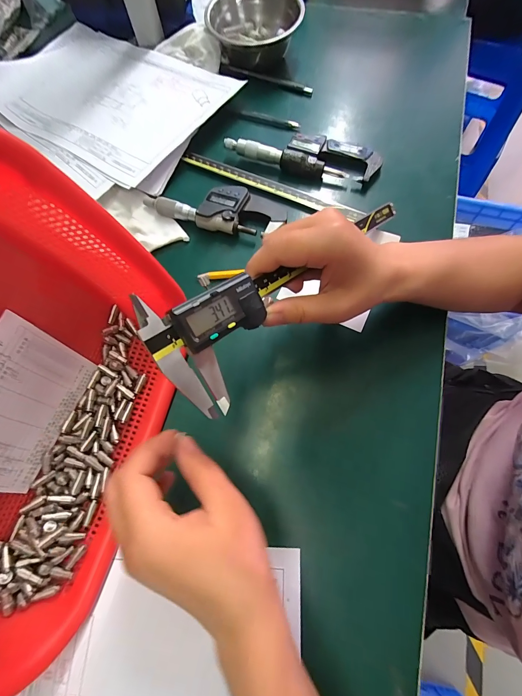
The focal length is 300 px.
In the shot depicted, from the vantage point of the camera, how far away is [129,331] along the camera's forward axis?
293mm

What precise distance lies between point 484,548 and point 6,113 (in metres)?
0.73

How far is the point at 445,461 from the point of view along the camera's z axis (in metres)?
0.31

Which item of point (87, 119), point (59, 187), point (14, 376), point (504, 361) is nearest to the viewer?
point (59, 187)

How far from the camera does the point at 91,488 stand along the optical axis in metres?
0.25

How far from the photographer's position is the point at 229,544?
16.5 centimetres

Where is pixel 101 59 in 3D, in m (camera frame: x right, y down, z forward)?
(-0.223, -0.405, 0.434)

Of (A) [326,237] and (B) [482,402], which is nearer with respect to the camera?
(A) [326,237]

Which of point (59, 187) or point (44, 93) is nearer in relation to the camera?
point (59, 187)

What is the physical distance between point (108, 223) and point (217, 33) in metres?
0.37

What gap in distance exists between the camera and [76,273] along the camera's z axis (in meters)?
0.26

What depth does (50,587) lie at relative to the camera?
0.22 m

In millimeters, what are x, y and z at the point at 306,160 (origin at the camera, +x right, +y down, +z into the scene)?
(53, -215, 348)

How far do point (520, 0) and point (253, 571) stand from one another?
130.7cm

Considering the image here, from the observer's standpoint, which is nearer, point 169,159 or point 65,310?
point 65,310

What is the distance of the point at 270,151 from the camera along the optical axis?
355 mm

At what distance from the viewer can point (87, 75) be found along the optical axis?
1.387 ft

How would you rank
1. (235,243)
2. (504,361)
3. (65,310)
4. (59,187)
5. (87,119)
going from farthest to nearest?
(504,361)
(87,119)
(235,243)
(65,310)
(59,187)

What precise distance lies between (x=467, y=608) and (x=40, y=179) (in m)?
0.53

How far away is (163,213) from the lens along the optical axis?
34.7 centimetres

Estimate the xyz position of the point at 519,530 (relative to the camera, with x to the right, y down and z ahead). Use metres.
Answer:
(0.177, 0.125, 0.205)

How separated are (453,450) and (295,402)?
0.18 metres

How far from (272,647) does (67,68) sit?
670 mm
